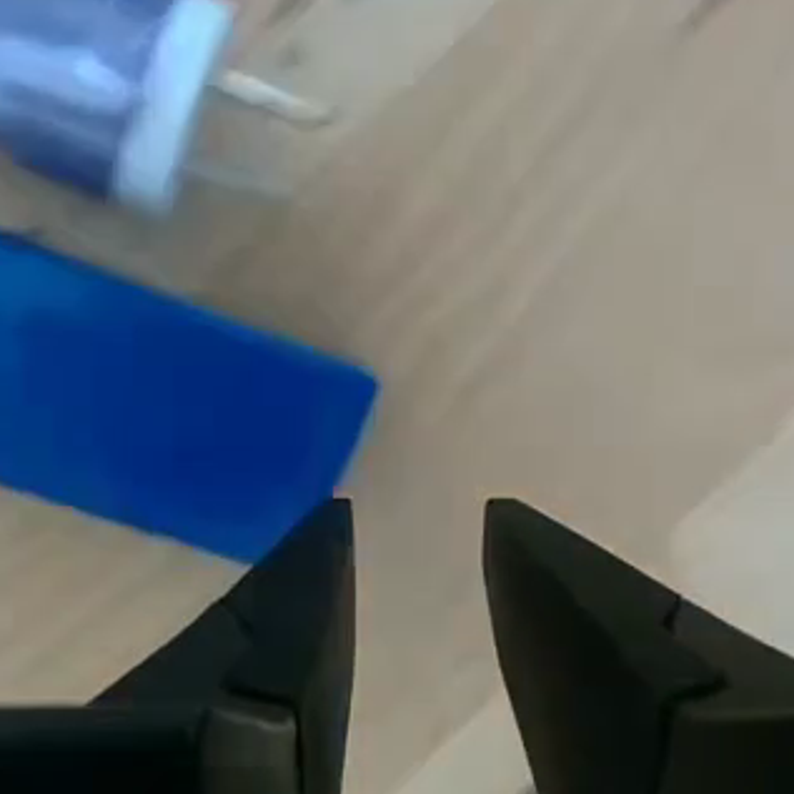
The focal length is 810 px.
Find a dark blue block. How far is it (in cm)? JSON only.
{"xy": [141, 394], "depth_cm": 12.3}
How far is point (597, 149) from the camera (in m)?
0.143
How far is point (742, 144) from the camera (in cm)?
14.7
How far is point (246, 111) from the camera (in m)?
0.133
